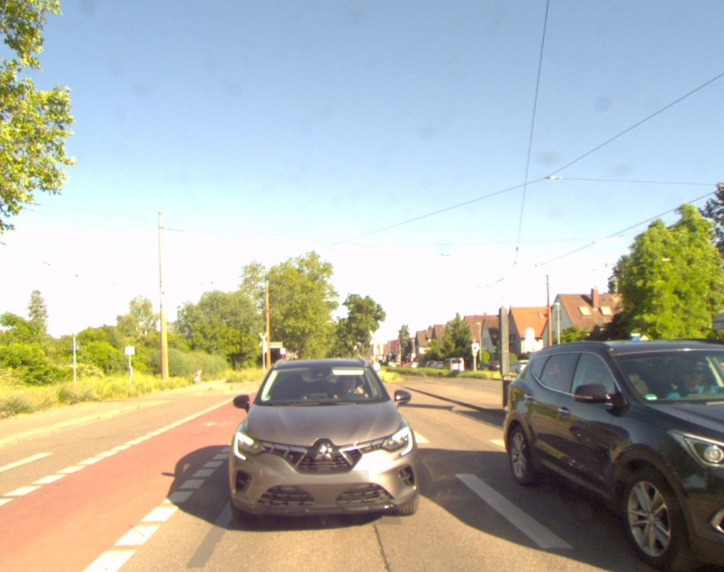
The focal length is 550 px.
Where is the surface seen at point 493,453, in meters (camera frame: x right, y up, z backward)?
(2.23, -2.91, -9.39)

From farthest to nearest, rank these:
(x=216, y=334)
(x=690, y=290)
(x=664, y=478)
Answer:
(x=216, y=334) → (x=690, y=290) → (x=664, y=478)

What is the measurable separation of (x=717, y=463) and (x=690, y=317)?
4415cm

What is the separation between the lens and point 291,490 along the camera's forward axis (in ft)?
14.2

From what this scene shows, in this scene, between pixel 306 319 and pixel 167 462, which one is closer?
pixel 167 462

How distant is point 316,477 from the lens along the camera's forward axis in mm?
4373

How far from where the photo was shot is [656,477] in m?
3.75

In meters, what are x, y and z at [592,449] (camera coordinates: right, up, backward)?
(1.95, -1.41, -4.71)

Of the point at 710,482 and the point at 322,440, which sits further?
the point at 322,440

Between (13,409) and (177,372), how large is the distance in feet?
72.3

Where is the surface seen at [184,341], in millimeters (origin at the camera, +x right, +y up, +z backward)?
(-19745, -6169, -59495)

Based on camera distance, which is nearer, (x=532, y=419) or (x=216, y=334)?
(x=532, y=419)

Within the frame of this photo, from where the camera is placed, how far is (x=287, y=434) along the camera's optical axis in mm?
4855

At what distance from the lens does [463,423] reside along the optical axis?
1383 centimetres

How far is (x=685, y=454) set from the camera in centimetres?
365

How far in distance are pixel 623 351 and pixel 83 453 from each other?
4533 centimetres

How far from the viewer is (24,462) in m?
9.26

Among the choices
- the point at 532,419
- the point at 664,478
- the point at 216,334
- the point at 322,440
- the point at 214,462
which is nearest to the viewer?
the point at 664,478

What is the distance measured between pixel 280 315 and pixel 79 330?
38.7m

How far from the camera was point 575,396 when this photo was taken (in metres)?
5.32

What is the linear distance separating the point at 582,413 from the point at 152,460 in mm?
7350

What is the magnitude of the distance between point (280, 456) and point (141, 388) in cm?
2453

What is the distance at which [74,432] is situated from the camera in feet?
43.9
